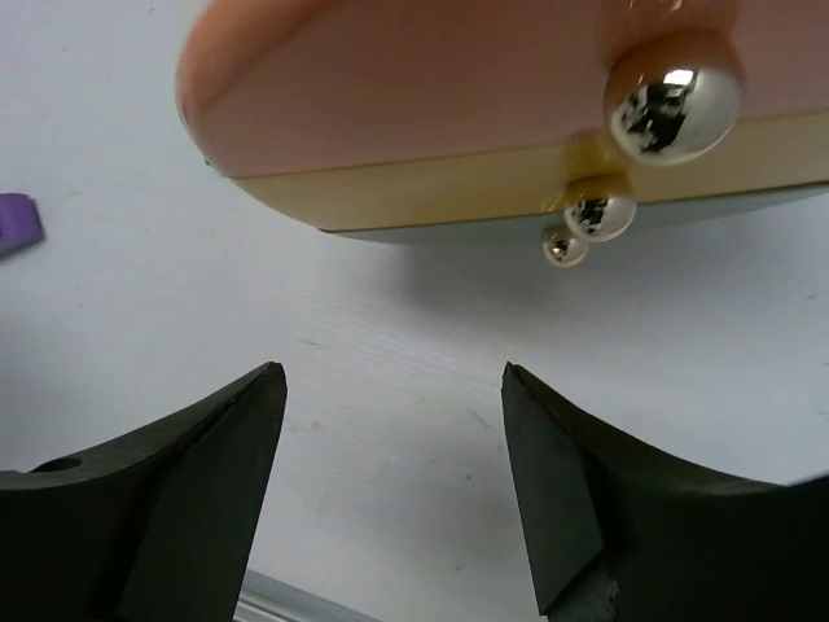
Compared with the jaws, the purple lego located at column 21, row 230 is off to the left.
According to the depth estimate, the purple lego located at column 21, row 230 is 0.344 meters from the camera.
